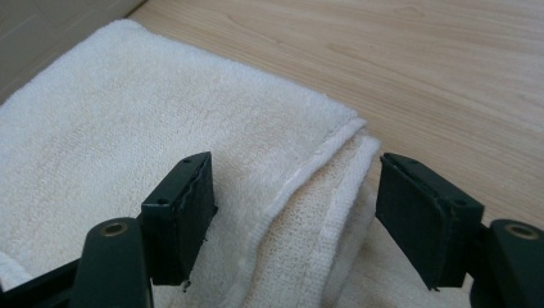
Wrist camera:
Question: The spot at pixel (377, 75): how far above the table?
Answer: ~0.0 cm

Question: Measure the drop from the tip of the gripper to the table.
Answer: ~3.2 cm

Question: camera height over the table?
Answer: ~13.2 cm

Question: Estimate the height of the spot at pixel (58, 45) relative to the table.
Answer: ~1.7 cm

